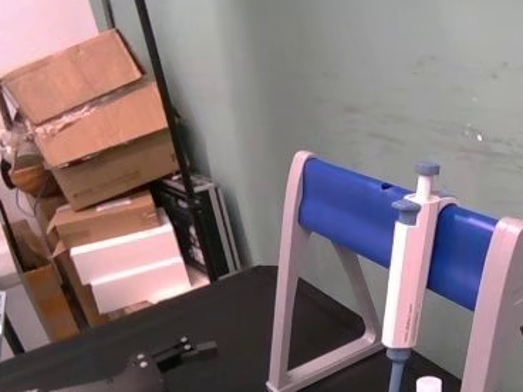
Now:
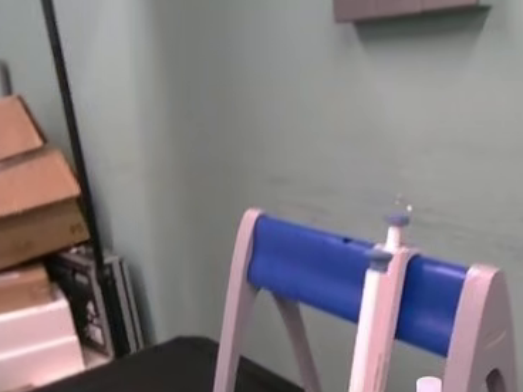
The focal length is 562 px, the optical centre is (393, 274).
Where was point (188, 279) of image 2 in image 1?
[275, 205]
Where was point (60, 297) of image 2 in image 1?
[165, 222]
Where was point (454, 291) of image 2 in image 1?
[483, 245]
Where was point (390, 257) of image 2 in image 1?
[418, 209]
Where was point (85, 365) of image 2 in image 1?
[191, 285]
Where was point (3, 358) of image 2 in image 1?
[122, 277]
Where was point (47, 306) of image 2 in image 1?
[155, 230]
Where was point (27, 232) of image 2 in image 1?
[134, 161]
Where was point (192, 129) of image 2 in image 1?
[271, 57]
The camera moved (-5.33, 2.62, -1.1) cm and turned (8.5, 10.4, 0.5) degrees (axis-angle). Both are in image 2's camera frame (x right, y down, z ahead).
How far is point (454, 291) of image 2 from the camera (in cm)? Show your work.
Same point in image 1: (483, 245)
Lens distortion: small
Corrected for the turn = (483, 245) rotated by (-8.5, -10.4, -0.5) degrees = (380, 328)
Disparity in x = 380 - 454 = -74 px
Pixels from centre = 380 - 393 = -13 px
Depth = (focal length * move right - pixels from centre * move ahead) / disparity = (562 * (-5.33) - (-13) * (-1.1)) / (-74) = (-2995.46 - 14.3) / (-74) = -3009.76 / (-74) = 40.7 cm
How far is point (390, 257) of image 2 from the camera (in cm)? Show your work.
Same point in image 1: (418, 209)
Lens distortion: small
Corrected for the turn = (418, 209) rotated by (-8.5, -10.4, -0.5) degrees = (315, 293)
Disparity in x = 315 - 390 = -75 px
Pixels from centre = 315 - 393 = -78 px
Depth = (focal length * move right - pixels from centre * move ahead) / disparity = (562 * (-5.33) - (-78) * (-1.1)) / (-75) = (-2995.46 - 85.8) / (-75) = -3081.26 / (-75) = 41.1 cm
